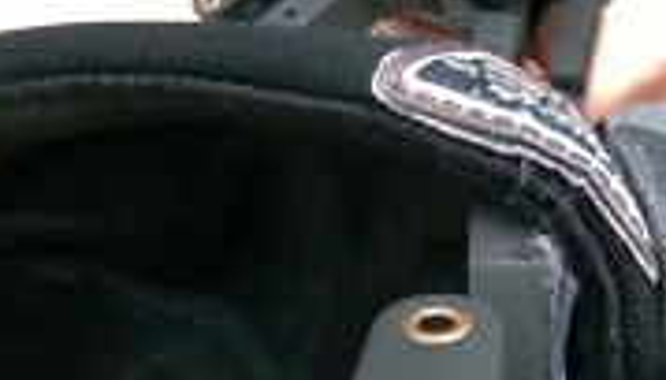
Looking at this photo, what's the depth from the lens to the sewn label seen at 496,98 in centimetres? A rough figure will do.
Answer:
Around 8 cm.
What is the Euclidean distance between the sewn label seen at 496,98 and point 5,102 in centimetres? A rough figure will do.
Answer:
Around 5 cm.
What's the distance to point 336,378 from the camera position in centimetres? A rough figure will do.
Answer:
Around 16 cm.
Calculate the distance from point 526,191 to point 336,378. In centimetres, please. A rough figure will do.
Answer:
Around 9 cm.
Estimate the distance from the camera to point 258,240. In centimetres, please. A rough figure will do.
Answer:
Around 17 cm.
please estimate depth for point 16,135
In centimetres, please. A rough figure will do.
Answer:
Around 10 cm.
